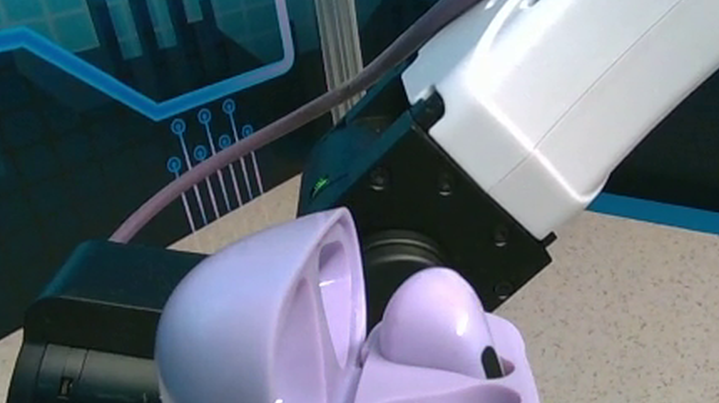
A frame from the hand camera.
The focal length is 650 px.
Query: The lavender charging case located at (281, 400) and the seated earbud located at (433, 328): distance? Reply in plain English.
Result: I'd say 0.022 m.
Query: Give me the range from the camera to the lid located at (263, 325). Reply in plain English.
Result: 0.056 m from the camera.
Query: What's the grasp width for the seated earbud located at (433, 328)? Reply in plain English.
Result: 0.012 m wide.
